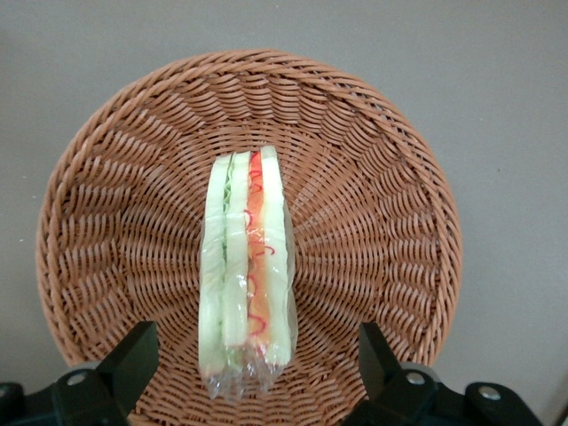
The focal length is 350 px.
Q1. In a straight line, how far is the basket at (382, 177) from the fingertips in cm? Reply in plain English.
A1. roughly 15 centimeters

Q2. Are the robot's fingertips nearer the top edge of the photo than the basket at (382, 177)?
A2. No.

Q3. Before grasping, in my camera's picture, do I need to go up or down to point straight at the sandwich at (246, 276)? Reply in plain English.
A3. Should be up.

